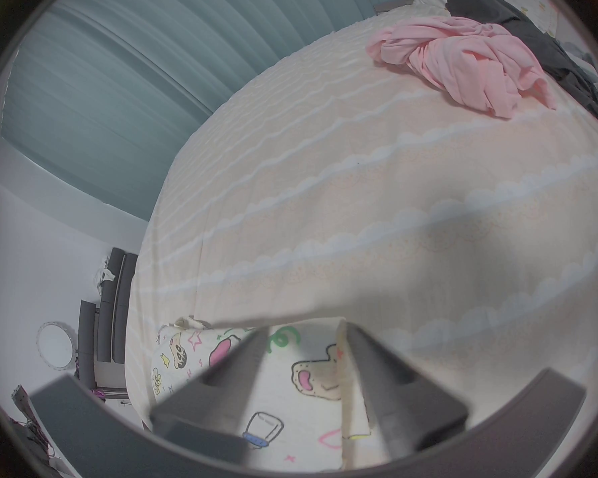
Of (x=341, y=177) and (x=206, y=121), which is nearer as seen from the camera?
(x=341, y=177)

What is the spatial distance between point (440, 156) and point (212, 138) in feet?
2.18

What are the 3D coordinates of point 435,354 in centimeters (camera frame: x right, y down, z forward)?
(8.3, 7.0, 7.5)

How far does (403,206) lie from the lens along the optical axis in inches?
4.67

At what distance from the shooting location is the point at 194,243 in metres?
0.29

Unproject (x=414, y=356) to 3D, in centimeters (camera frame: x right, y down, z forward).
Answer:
(7.1, 7.3, 8.1)

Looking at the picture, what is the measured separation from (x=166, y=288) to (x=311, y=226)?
344 mm

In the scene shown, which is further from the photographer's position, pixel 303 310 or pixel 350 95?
pixel 350 95

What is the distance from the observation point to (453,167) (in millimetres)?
104

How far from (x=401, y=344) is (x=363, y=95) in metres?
0.29

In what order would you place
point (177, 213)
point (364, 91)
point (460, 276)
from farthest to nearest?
point (177, 213) > point (364, 91) > point (460, 276)

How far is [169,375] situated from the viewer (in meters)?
0.16

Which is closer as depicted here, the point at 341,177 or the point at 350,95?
the point at 341,177

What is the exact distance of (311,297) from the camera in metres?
0.13

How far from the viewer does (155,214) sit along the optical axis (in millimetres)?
636

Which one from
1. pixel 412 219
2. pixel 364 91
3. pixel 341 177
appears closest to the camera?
pixel 412 219

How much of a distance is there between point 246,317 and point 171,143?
5.214ft

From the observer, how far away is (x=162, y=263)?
0.36 metres

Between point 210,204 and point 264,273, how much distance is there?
8.37 inches

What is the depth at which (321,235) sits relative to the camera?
15.0cm

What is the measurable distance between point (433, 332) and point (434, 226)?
70mm

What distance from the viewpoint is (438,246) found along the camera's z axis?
0.316 feet

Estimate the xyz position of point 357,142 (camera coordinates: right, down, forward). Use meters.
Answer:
(0.062, -0.104, 0.166)
